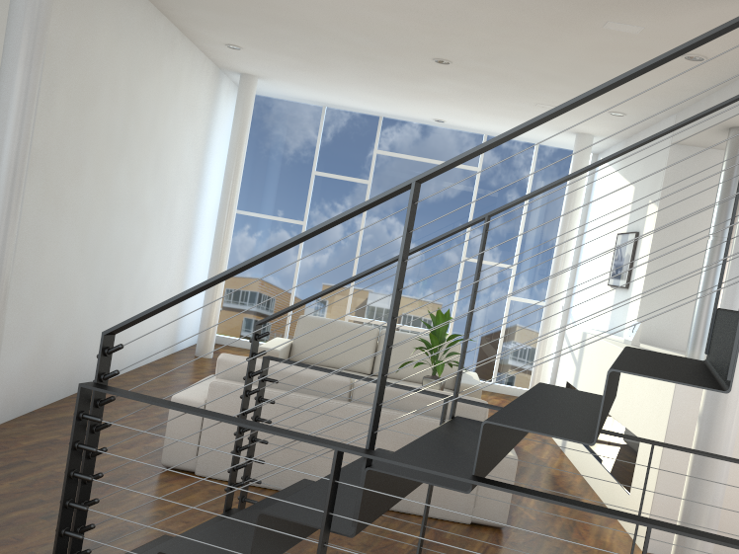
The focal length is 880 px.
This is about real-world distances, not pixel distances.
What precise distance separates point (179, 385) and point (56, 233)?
5.78 feet

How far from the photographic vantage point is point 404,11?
4605 mm

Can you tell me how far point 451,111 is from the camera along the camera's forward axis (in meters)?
7.36

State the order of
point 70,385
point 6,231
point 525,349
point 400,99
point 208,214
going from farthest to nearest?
point 525,349, point 208,214, point 400,99, point 70,385, point 6,231

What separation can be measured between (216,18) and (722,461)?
13.1 feet

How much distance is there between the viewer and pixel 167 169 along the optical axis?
6382 mm

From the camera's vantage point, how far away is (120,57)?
510 cm

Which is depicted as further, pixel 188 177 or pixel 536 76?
pixel 188 177

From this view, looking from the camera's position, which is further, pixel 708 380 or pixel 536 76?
pixel 536 76

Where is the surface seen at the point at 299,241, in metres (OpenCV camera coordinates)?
(-0.16, -0.08, 2.09)

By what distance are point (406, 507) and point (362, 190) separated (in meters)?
4.86

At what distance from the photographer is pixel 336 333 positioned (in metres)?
6.67

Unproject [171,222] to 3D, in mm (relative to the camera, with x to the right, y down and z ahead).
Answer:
(-1499, -410, 6713)

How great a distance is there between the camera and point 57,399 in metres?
5.02

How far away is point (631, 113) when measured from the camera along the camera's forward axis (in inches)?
240

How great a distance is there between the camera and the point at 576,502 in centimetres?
182

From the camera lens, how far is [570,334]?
6467mm

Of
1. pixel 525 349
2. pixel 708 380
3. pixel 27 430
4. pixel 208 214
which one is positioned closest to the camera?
pixel 708 380

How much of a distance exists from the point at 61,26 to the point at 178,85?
2032 mm

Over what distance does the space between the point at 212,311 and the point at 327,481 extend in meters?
5.16

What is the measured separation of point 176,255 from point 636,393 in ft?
12.9

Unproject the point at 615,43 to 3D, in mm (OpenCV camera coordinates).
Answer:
(1257, -1192, 4482)

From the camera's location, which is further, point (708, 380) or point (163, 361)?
point (163, 361)
